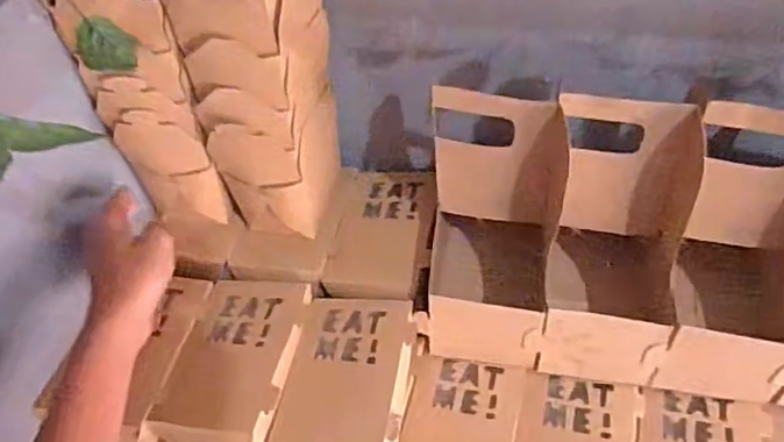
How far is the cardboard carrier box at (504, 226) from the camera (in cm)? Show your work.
Endpoints: (499, 96), (493, 364)
True size ≈ 21.9 cm
Size in pixels = sqrt((499 - 493)^2 + (364 - 96)^2) = 268 px
Focal length ≈ 670 px
Distance = focal length * true size / size in pixels = 670 * 21.9 / 268 = 54.7 cm
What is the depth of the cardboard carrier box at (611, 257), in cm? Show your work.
Endpoints: (634, 99), (609, 384)
True size ≈ 22.5 cm
Size in pixels = sqrt((634 - 609)^2 + (384 - 99)^2) = 286 px
Distance = focal length * true size / size in pixels = 670 * 22.5 / 286 = 52.7 cm
